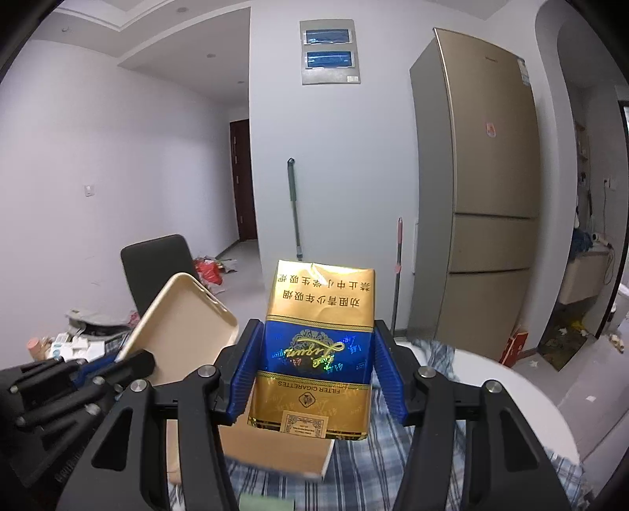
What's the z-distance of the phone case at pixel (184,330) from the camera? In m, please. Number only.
0.156

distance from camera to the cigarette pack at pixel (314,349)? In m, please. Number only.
0.102

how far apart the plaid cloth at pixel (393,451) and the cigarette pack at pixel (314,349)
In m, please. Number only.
0.310

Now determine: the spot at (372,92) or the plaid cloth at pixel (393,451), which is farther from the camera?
spot at (372,92)

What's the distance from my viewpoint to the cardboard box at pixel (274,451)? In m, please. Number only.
0.271

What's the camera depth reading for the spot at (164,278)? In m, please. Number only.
0.960

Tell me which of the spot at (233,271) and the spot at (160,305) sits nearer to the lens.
spot at (160,305)

